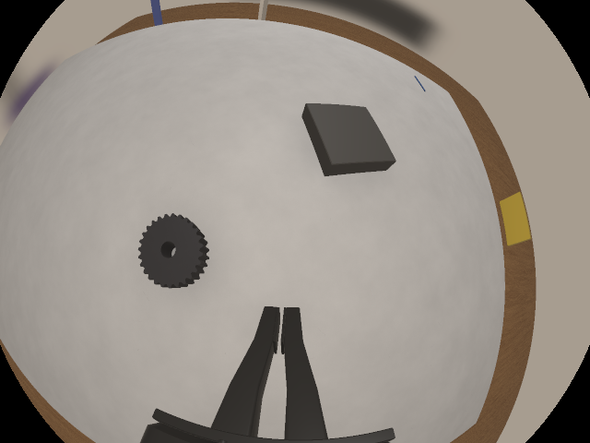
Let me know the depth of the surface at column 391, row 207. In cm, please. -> 20.7
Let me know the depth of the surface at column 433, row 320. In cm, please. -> 17.6
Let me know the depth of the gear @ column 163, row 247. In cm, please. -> 13.3
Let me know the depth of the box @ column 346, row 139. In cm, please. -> 19.3
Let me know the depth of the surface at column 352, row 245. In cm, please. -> 18.4
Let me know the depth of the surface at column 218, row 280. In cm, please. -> 15.2
